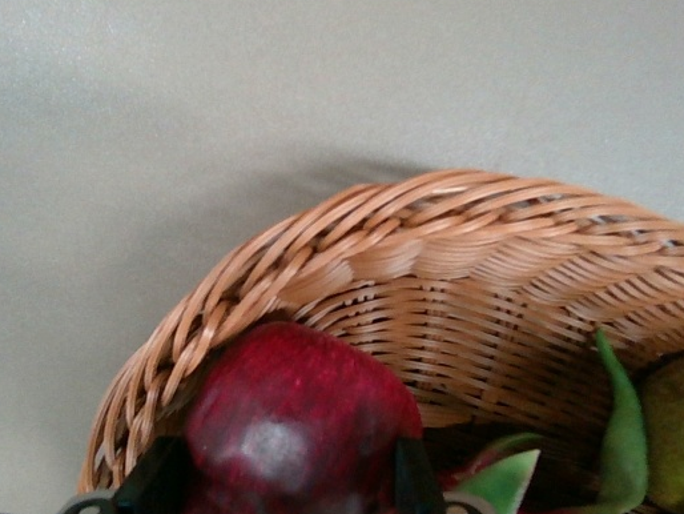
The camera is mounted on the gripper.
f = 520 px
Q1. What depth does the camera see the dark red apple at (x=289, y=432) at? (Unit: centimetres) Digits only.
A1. 12.4

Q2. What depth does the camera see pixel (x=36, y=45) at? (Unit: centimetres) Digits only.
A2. 18.2

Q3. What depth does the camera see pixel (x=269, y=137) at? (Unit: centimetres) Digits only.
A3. 20.0

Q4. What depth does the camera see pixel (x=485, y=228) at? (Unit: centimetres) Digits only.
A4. 14.7

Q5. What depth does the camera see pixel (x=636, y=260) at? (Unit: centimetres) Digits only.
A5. 16.0

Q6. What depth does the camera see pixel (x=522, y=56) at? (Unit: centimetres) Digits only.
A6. 20.9

